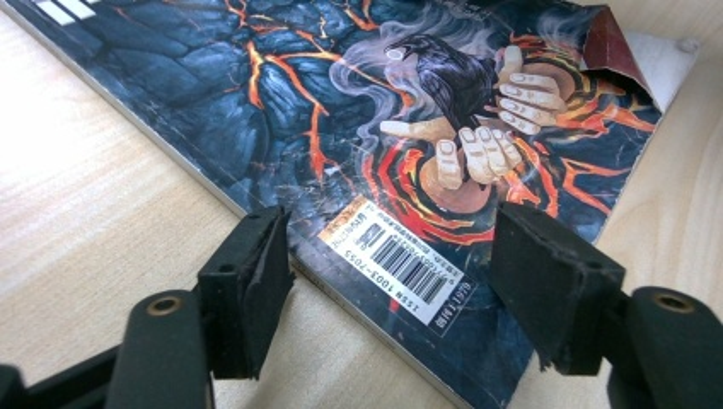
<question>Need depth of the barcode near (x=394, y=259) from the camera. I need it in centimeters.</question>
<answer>Estimated at 9.7 cm.</answer>
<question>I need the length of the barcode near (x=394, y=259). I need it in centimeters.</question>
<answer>My estimate is 1.8 cm.</answer>
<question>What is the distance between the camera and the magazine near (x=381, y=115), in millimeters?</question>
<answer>Its depth is about 130 mm.</answer>
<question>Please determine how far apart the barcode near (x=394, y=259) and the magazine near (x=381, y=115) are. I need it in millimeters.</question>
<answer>I'd say 56 mm.</answer>
